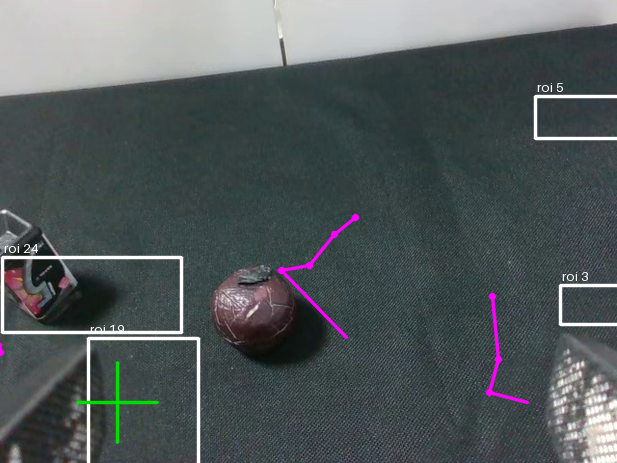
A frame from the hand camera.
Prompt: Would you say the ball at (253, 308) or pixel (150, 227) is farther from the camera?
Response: Pixel (150, 227).

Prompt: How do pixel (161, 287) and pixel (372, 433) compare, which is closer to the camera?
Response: Pixel (372, 433).

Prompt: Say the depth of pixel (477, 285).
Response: ~44.7 cm.

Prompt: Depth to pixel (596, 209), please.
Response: ~48.7 cm.

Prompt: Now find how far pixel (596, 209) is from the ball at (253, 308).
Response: ~29.7 cm.

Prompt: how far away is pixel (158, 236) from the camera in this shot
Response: ~50.6 cm.

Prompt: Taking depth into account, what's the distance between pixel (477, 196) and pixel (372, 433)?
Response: ~22.9 cm.

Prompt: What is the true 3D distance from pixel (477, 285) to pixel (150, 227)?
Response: ~27.8 cm.

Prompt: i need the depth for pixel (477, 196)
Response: ~50.7 cm.

